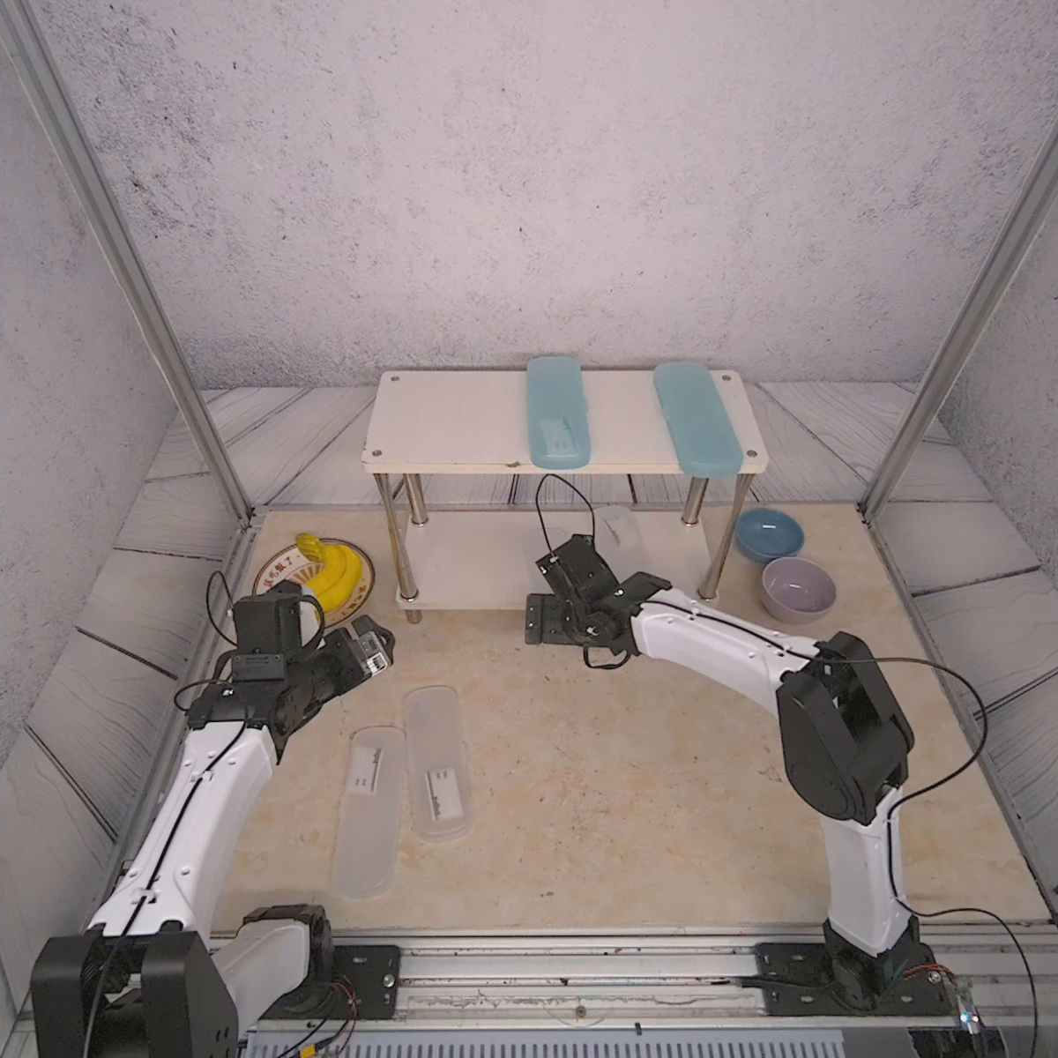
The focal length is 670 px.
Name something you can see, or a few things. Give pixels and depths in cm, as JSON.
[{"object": "decorated round plate", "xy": [286, 564], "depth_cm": 114.5}, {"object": "yellow toy banana bunch", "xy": [335, 577], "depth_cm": 106.5}, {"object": "lilac ceramic bowl", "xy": [794, 590], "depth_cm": 107.7}, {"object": "aluminium base rail", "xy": [1033, 994], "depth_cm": 72.0}, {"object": "blue ceramic bowl", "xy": [764, 535], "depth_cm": 116.9}]
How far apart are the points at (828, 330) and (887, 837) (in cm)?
74.5
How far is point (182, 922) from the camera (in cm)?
41.5
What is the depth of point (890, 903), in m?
0.610
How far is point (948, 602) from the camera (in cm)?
106.9
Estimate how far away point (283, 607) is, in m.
0.653
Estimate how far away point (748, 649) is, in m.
0.579
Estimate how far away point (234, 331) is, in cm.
100.3
